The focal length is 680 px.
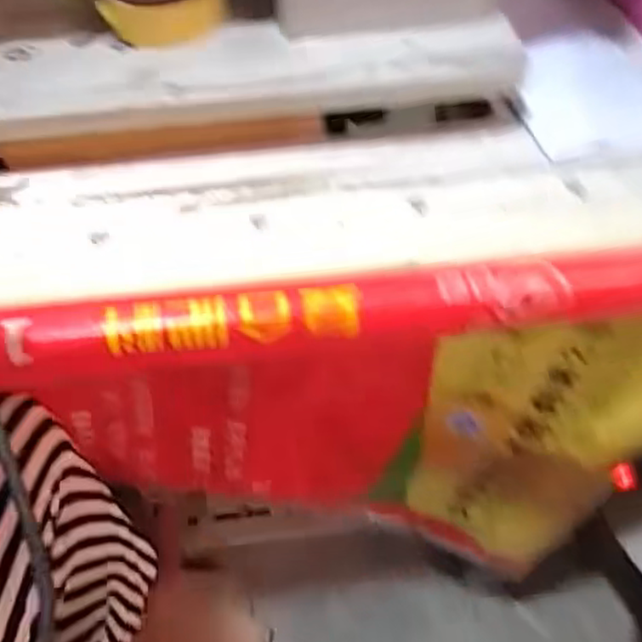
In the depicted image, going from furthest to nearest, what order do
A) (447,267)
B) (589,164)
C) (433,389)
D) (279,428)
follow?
(279,428) > (433,389) > (589,164) > (447,267)

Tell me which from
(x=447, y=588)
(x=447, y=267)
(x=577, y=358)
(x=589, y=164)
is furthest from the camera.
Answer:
(x=447, y=588)

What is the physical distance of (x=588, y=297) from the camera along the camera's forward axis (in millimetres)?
406

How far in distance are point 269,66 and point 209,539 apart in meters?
0.806

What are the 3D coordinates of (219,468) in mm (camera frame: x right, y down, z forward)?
(-110, 151, 737)

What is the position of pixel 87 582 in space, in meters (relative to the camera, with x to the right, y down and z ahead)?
(-0.221, 0.239, 0.656)

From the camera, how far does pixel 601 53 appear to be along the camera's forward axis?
0.508 m

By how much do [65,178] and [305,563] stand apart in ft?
2.580

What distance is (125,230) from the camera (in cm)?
41.3

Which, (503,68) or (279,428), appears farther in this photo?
(279,428)

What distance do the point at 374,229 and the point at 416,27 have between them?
143 millimetres

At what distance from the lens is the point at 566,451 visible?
0.599 meters

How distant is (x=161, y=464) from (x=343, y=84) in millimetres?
482

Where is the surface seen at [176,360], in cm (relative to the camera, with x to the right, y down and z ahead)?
(-8.6, 2.1, 39.7)

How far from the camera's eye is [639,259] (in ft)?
1.341

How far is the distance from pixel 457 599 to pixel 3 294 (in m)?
0.835

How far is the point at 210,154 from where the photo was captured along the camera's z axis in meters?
0.446

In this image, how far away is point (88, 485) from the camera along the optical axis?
2.203 ft

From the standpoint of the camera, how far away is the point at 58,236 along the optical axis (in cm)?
40.9

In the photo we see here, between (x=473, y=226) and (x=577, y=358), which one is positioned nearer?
(x=473, y=226)

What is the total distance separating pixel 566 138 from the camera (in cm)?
45.5

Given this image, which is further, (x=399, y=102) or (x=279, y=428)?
(x=279, y=428)

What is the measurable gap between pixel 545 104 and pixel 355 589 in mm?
777
